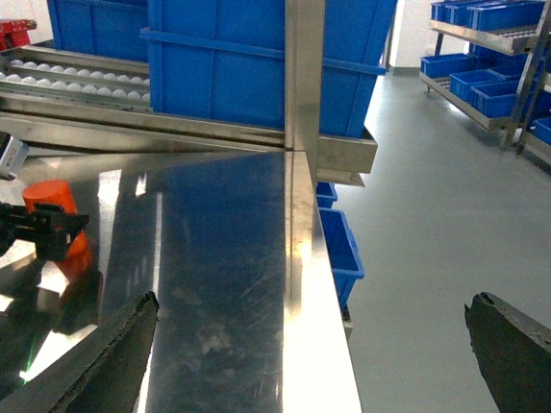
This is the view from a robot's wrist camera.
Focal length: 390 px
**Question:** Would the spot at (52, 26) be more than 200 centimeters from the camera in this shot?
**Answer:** No.

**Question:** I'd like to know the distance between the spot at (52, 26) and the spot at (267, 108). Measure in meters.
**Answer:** Approximately 0.783 meters.

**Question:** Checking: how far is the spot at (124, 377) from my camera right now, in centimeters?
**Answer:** Approximately 8.4 centimeters.

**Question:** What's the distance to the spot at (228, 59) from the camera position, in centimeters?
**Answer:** Approximately 75.8 centimeters.

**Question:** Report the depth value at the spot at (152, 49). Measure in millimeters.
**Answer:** Approximately 744 millimeters.

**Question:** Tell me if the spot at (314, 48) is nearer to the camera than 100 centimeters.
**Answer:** Yes.

